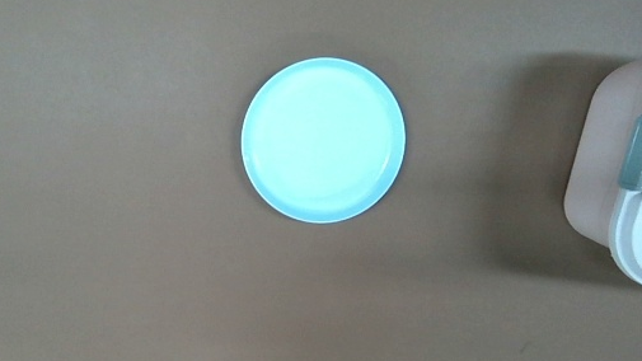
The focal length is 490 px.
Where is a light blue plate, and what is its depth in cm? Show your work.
Position in the image: (324, 126)
Opposite edges: (323, 57), (323, 223)
Span in the image = 223 - 57 = 166 px
Physical span: about 18.7 cm
Depth = focal length * physical span / span in the image = 490 * 18.7 / 166 = 55.2 cm
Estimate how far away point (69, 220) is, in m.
0.62
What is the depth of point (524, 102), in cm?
55.6
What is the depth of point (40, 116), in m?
0.59
